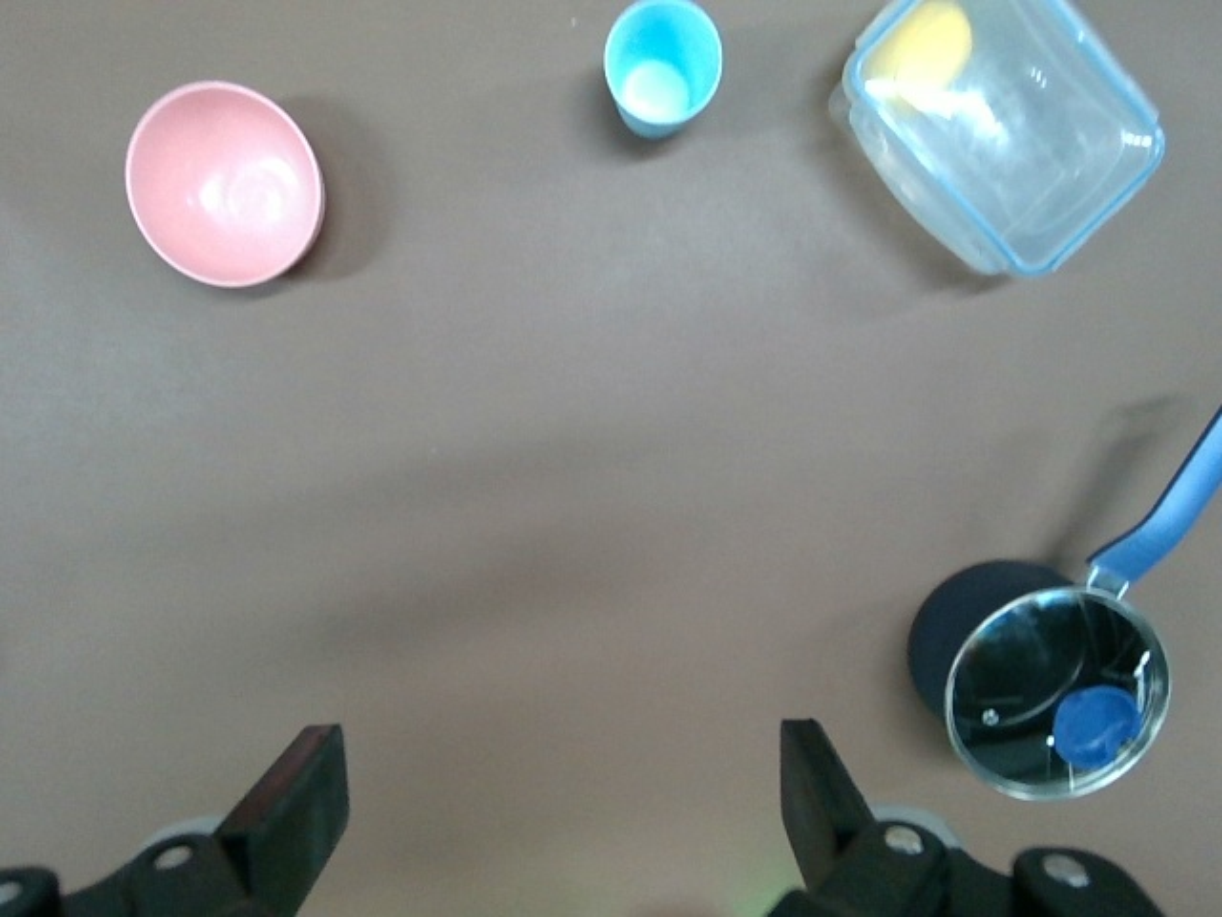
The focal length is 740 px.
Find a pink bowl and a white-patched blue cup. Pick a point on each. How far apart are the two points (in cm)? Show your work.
Pink bowl: pixel (222, 170), depth ≈ 54.4 cm
White-patched blue cup: pixel (663, 42), depth ≈ 52.5 cm
Difference across the image ≈ 33.7 cm
Depth difference = 54.4 - 52.5 = 1.9 cm
Straight-line distance = sqrt(difference across the image^2 + depth difference^2) = sqrt(33.7^2 + 1.9^2) = 33.8 cm
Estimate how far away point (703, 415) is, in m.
0.60
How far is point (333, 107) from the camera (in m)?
0.55
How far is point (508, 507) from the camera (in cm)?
60.7
